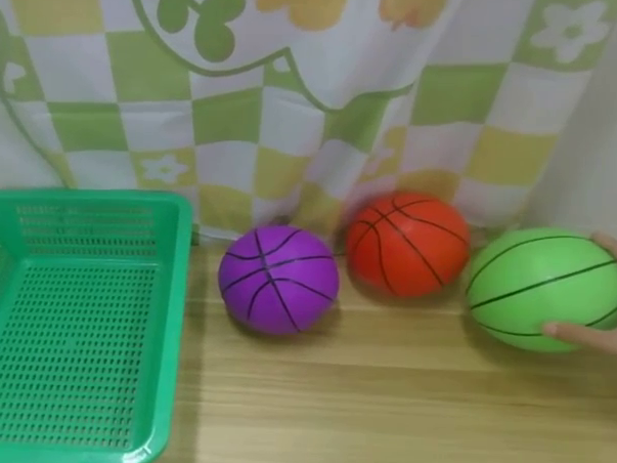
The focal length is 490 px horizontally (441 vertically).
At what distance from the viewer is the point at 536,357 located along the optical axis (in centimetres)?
57.7

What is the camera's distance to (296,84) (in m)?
0.489

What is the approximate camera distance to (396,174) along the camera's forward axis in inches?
23.75

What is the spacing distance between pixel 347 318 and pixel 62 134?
1.294 feet

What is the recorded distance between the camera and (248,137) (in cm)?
54.4

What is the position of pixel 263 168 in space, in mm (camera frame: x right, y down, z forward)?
(-51, -78, 562)

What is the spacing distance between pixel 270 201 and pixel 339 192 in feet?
0.266

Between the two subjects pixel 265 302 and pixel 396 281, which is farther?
pixel 396 281

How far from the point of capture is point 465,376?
54.8 cm

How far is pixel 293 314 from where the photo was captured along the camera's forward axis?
0.495 meters

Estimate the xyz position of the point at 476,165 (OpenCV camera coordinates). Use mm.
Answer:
(176, -77, 592)

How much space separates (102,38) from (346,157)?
271mm

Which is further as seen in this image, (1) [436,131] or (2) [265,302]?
(1) [436,131]

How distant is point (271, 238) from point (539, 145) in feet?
0.950

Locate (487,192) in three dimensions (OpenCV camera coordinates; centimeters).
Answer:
(19.7, -4.7, 62.1)

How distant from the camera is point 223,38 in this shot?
0.442 metres

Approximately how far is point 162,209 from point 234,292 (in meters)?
0.150

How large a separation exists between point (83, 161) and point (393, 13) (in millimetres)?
346

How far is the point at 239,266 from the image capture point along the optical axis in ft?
1.656

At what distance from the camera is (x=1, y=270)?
0.545 metres
